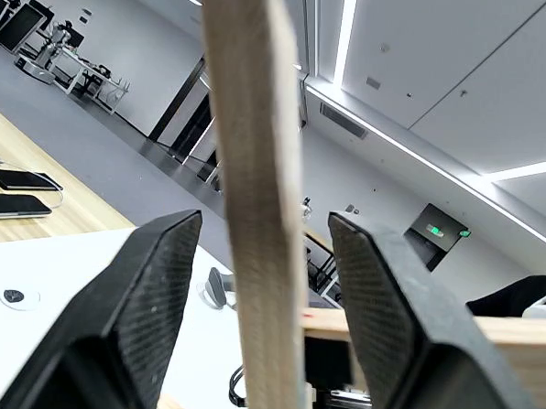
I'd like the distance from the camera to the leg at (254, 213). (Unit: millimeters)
The leg at (254, 213) sits about 77 millimeters away.
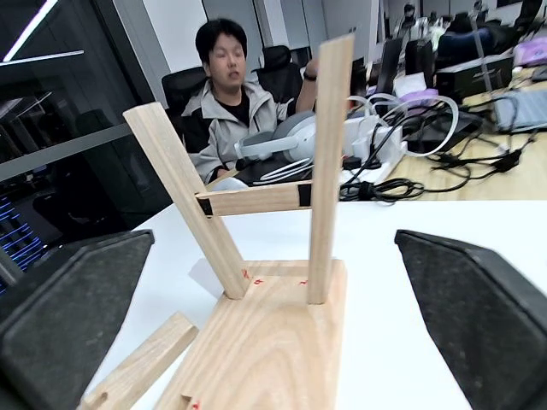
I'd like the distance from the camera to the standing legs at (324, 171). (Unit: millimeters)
The standing legs at (324, 171) sits about 196 millimeters away.
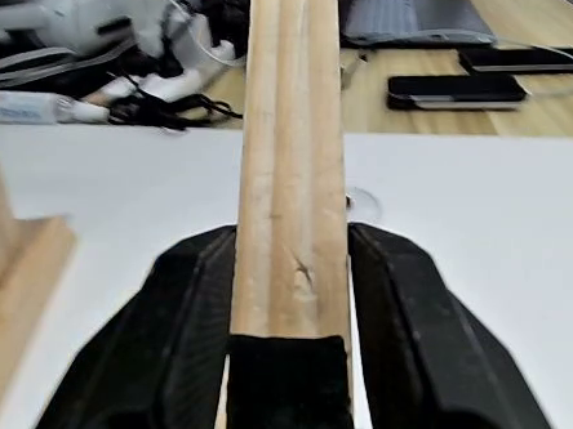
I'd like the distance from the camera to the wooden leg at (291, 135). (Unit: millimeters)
The wooden leg at (291, 135) sits about 115 millimeters away.
